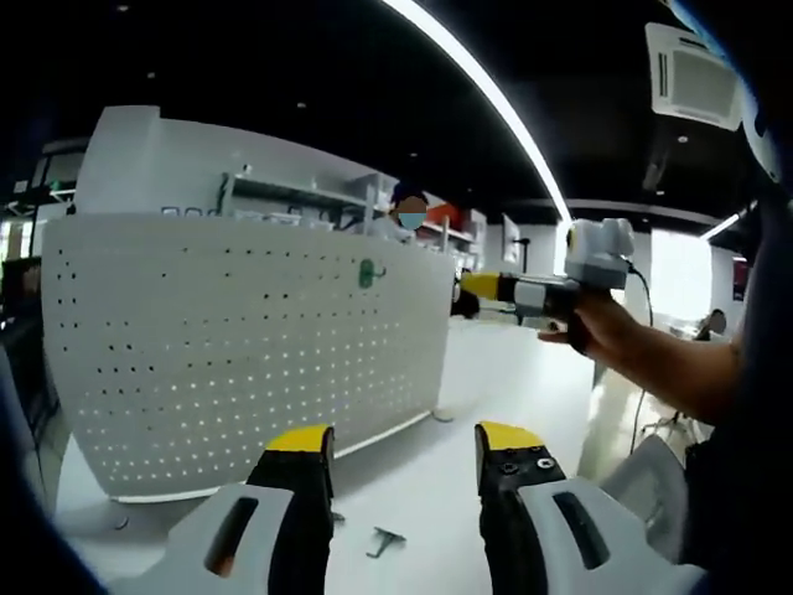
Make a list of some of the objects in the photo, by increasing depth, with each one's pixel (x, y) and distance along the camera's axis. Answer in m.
green pegboard hook: [368, 274], 0.400 m
white shelf: [243, 186], 1.895 m

